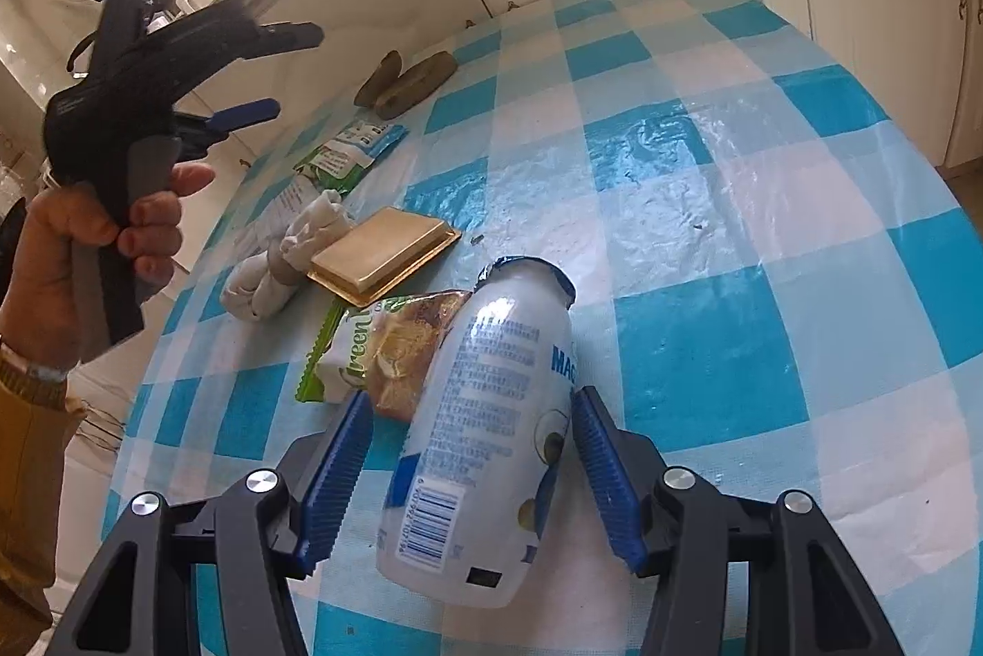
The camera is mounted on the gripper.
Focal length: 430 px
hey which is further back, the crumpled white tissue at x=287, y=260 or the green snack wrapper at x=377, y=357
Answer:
crumpled white tissue
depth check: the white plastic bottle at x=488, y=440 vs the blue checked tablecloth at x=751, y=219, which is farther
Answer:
blue checked tablecloth
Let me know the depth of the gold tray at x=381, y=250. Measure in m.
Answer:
0.197
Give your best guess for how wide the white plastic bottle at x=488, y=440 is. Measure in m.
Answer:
0.039
